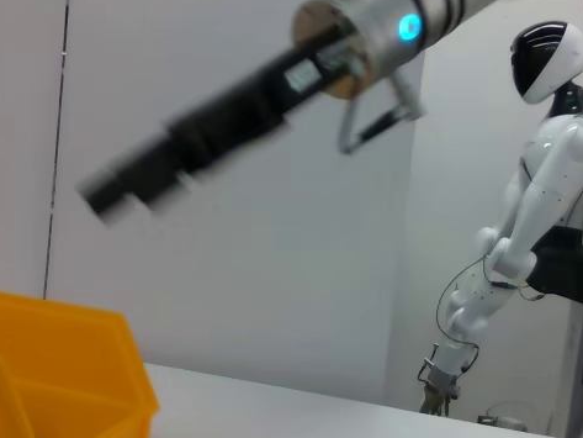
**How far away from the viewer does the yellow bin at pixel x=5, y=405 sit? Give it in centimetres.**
Approx. 39.2 cm.

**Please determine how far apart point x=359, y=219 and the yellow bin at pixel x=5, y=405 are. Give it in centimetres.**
Approx. 48.3 cm.

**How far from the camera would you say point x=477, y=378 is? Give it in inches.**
Approx. 93.5 in.

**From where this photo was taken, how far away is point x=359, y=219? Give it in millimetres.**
Approx. 808 mm.

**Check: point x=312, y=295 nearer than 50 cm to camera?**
No.

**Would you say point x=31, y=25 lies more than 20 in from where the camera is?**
Yes.

